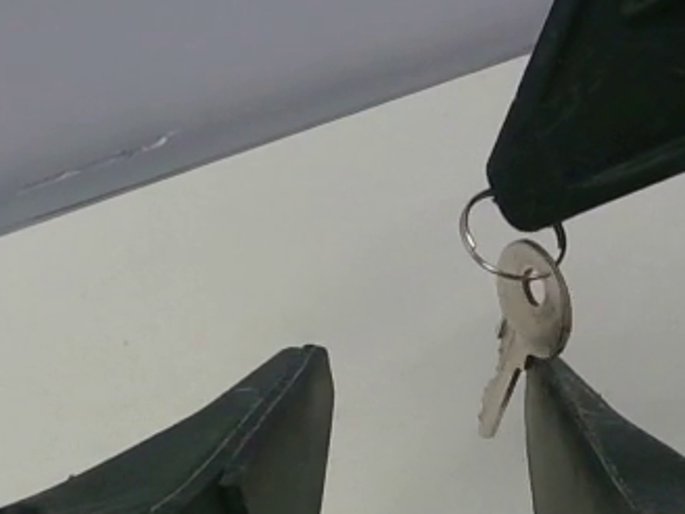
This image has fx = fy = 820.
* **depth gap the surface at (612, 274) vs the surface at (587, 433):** 35.1 centimeters
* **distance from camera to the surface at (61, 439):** 37.6 centimeters
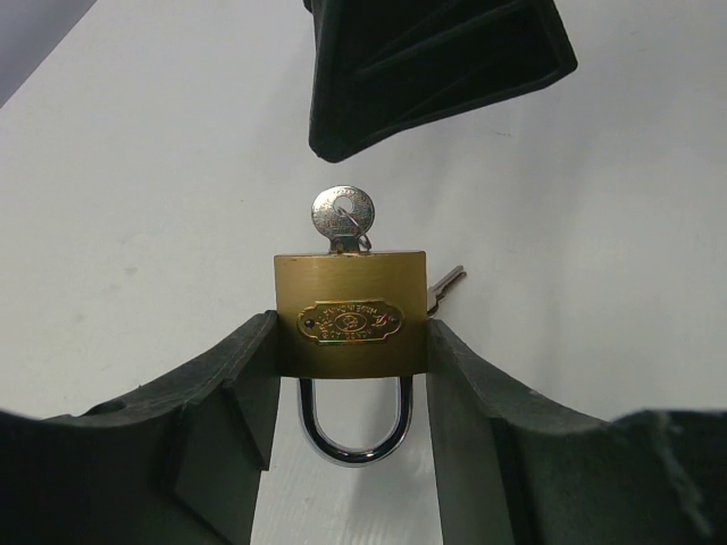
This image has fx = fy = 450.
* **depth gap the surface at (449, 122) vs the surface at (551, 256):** 6.1 centimeters
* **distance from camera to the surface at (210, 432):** 8.1 centimeters
